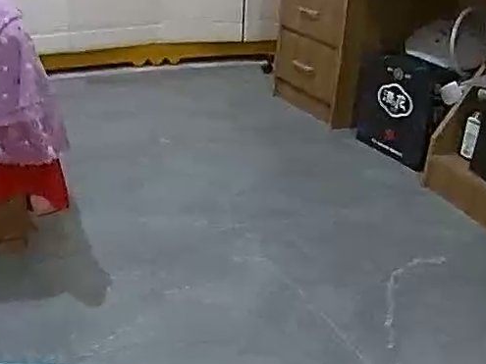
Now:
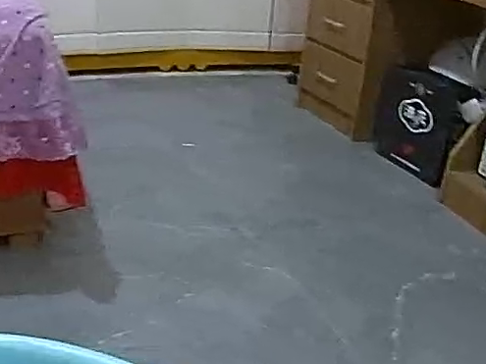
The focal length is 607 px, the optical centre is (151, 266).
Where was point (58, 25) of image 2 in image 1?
[32, 25]
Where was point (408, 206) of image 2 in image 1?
[392, 191]
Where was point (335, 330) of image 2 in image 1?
[328, 320]
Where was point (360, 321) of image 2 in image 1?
[353, 310]
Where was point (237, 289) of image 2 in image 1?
[227, 285]
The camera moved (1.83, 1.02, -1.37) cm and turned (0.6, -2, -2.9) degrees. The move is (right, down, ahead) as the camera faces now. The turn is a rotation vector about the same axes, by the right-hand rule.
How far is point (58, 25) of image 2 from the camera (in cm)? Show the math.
Same point in image 1: (32, 25)
Lens distortion: too large to triangulate
Estimated depth ≈ 229.4 cm
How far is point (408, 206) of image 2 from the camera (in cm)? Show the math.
Same point in image 1: (392, 191)
Lens distortion: too large to triangulate
Estimated depth ≈ 151.3 cm
